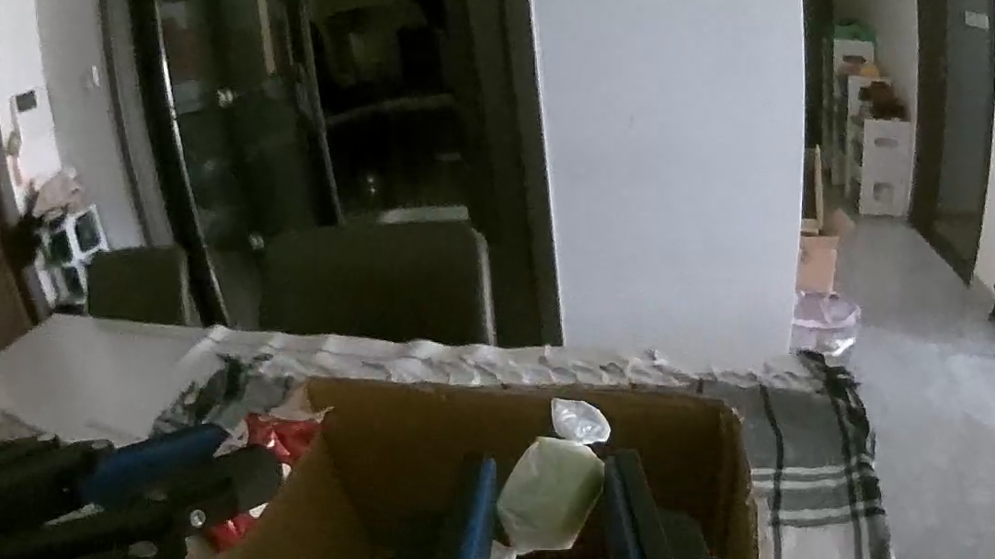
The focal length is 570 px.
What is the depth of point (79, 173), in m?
1.637
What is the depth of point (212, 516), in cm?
13.0
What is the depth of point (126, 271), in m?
0.812
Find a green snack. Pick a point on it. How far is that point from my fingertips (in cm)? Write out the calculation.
Where the fingertips would meet: pixel (554, 470), depth ≈ 12.9 cm
Green snack: pixel (551, 496), depth ≈ 11.4 cm
Forward = object depth - fingertip depth = 11.4 - 12.9 = -1.5 cm
Right of the fingertips ≈ -0.1 cm
Down from the fingertips ≈ 0.1 cm
Straight-line distance = √(forward² + right² + down²) = √((-1.5)² + (-0.1)² + 0.1²) = 1.5 cm
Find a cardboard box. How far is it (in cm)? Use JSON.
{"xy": [394, 463], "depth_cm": 31.0}
